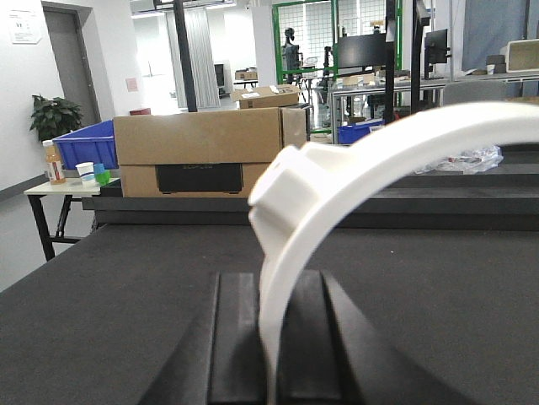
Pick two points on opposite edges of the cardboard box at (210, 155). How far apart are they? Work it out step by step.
Real span ≈ 21.2 cm
Edge pixels: (208, 112), (213, 196)
Span in the image = √((213 − 208)² + (196 − 112)²) = 84 px
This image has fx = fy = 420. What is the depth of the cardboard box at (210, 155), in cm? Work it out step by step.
Depth = focal length × real span ÷ span in the image = 420 × 21.2 ÷ 84 = 106.0 cm
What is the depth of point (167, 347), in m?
0.636
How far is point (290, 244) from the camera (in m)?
0.081
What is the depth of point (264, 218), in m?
0.091
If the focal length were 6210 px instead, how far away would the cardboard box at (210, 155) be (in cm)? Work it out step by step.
Depth = focal length × real span ÷ span in the image = 6210 × 21.2 ÷ 84 = 1567.3 cm
